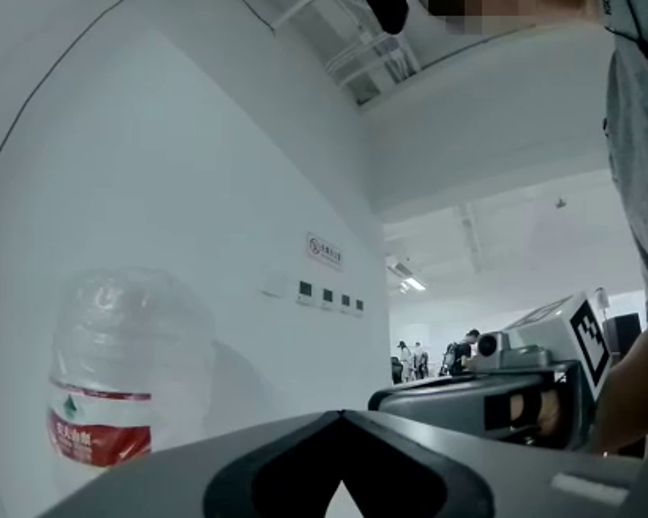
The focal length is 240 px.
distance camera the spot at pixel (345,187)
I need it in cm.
137.3 cm
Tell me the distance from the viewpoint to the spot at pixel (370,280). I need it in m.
1.335 m
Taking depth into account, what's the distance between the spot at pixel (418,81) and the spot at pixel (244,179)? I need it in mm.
1884 mm
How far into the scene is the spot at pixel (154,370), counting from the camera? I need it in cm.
25.7 cm
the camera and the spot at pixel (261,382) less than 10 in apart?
No
